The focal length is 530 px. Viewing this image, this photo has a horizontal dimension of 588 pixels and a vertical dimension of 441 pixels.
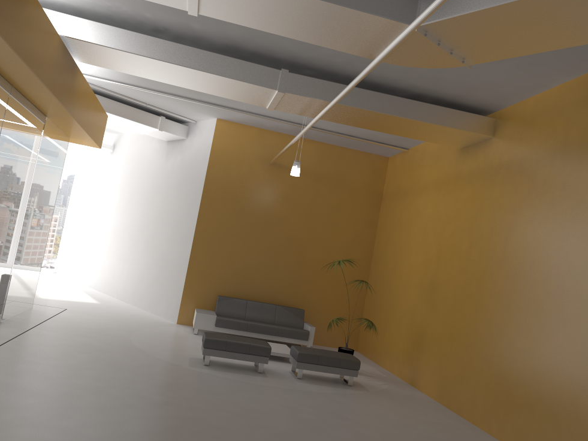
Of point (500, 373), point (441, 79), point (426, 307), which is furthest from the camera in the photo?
point (426, 307)

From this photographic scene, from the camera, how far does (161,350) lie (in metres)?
8.24

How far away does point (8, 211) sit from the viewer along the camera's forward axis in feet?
25.0

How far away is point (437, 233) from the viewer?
9.21m

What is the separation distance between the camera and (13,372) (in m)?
5.72

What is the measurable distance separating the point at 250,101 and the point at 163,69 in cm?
141

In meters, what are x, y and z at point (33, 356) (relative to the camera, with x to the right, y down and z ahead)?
(-3.19, 1.67, 6.53)

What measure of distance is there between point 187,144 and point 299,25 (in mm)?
7311

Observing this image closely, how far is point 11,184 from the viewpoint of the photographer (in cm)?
752

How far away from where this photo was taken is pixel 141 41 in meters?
7.05

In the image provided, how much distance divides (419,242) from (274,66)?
13.9 feet

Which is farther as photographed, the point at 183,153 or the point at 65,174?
the point at 65,174

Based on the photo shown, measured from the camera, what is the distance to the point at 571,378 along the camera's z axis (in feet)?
18.4

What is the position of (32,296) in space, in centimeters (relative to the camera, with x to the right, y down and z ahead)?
(-479, 139, 972)

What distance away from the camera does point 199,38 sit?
7.29 meters

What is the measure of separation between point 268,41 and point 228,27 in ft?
1.80

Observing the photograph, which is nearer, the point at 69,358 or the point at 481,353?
the point at 69,358

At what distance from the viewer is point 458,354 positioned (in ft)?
25.6

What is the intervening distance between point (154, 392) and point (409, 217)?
631 centimetres

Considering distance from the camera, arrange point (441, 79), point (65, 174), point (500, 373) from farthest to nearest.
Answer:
point (65, 174) > point (441, 79) > point (500, 373)

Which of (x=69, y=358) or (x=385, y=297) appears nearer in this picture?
(x=69, y=358)

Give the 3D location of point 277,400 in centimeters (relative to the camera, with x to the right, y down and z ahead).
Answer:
(-20, 222, 655)

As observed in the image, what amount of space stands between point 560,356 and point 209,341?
15.0ft
